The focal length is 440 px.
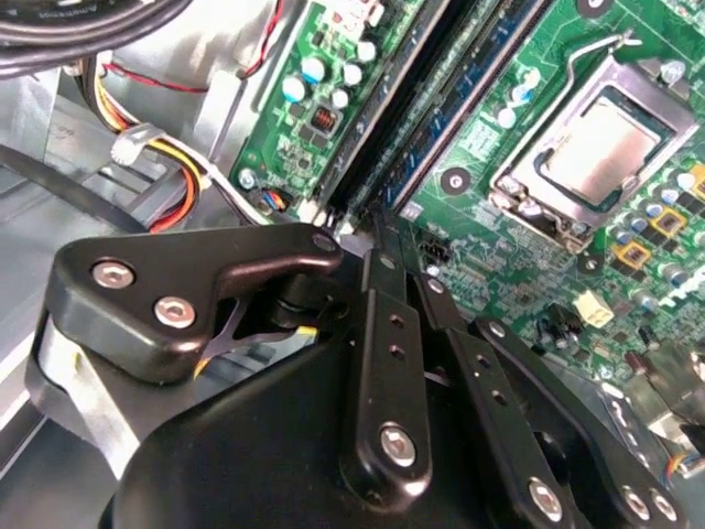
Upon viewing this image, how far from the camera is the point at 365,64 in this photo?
147 mm

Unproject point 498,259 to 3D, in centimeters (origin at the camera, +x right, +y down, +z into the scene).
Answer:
(6.6, -0.1, 19.6)

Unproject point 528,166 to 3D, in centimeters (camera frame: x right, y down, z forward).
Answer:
(6.9, -3.6, 16.8)

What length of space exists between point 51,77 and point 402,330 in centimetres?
11.9

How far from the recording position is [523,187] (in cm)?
17.6

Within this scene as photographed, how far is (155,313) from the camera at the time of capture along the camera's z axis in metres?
0.07

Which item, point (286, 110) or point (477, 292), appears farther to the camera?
point (477, 292)

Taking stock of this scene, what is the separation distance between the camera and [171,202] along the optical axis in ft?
0.51

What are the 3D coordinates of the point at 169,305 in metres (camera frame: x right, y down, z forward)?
(-0.031, 0.008, 0.075)

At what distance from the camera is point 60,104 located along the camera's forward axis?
5.85 inches

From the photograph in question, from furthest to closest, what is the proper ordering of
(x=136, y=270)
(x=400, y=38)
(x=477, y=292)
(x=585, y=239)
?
(x=477, y=292) > (x=585, y=239) > (x=400, y=38) > (x=136, y=270)

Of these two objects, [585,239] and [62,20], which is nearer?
[62,20]

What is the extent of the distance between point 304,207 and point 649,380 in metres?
0.19

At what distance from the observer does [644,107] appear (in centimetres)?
15.3

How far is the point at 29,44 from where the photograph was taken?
10.0 cm

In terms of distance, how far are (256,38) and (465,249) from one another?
121 mm

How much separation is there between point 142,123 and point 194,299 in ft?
0.35

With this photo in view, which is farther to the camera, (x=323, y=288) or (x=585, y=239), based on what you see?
(x=585, y=239)

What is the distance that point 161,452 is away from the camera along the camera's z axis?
0.185 feet

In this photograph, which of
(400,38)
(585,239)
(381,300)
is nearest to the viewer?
(381,300)

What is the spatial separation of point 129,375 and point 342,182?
0.367 ft

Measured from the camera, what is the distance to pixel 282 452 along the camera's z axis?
0.06 m

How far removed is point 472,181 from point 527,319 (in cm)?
8.0
